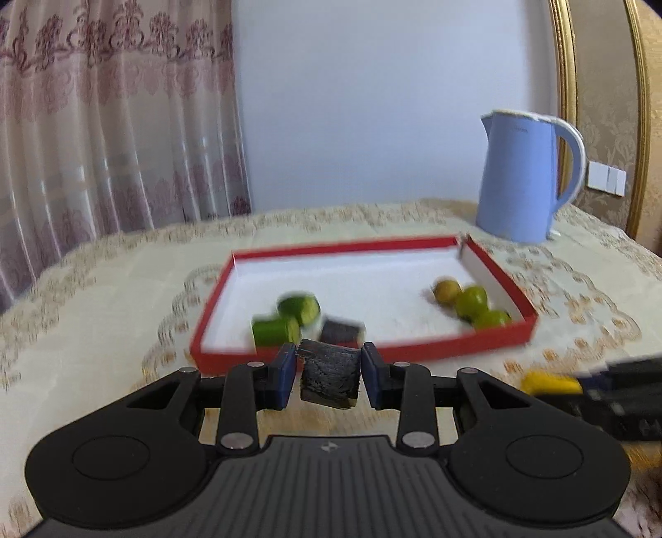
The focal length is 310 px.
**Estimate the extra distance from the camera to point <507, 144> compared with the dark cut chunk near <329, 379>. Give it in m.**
around 0.292m

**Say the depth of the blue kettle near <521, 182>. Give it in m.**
around 0.436m

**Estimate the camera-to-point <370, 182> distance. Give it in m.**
around 1.179m

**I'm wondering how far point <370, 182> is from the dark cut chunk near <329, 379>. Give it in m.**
around 1.133m

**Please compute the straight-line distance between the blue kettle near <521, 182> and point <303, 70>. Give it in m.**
around 0.967m

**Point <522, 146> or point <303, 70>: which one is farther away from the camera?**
point <303, 70>

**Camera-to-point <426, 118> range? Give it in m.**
around 0.983m

